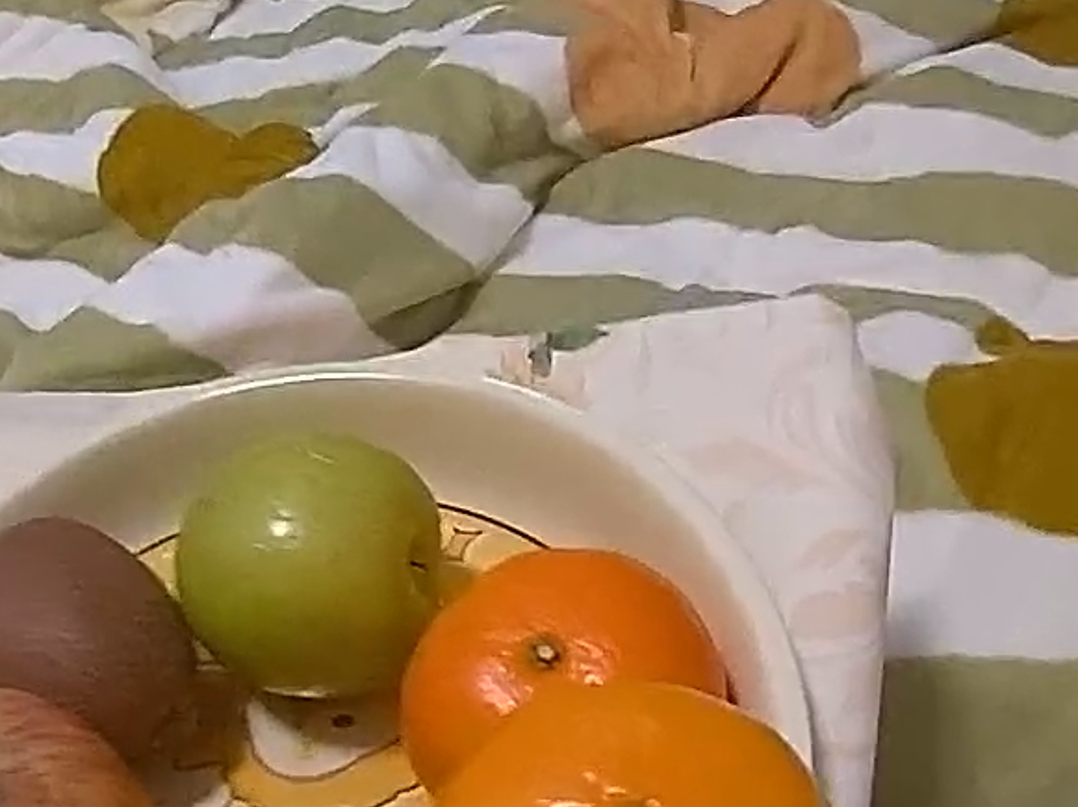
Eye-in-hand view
To set a cup down as far from the green apple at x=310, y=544 as possible, which side of the image should it go on, left or right? right
Does the right half of the photo contain more or less of the green apple than the left half? less
